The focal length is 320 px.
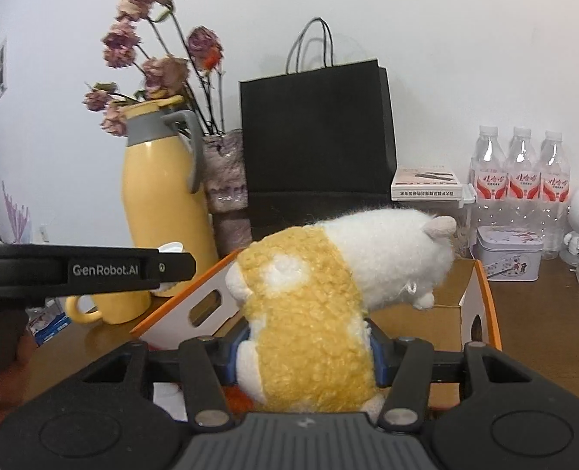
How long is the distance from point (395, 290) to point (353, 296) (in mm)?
31

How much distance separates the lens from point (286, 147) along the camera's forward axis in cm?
51.0

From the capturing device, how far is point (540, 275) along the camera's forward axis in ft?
1.282

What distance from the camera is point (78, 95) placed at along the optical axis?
0.847m

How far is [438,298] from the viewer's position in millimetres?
370

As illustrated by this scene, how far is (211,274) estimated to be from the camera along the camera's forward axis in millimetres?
399

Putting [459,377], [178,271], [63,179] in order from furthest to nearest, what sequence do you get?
[63,179]
[178,271]
[459,377]

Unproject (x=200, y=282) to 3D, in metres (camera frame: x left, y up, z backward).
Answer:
(0.109, -0.057, -0.380)

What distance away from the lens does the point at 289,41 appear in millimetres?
539

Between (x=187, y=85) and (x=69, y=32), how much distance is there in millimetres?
820

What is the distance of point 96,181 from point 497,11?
115.7cm

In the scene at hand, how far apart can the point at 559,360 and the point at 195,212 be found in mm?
526

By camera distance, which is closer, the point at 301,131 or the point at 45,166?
the point at 301,131

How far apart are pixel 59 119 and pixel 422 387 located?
1343 mm

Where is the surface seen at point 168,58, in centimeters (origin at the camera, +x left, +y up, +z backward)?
(19.8, 28.5, -44.1)

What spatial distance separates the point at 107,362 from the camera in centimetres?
7.5

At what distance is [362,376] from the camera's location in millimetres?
93

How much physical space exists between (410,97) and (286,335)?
1.703 feet

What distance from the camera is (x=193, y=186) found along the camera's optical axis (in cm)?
45.9

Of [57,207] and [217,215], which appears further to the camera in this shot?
[57,207]

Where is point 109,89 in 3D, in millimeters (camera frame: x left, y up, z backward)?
(386, 310, -559)

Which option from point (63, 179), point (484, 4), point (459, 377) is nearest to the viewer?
point (459, 377)
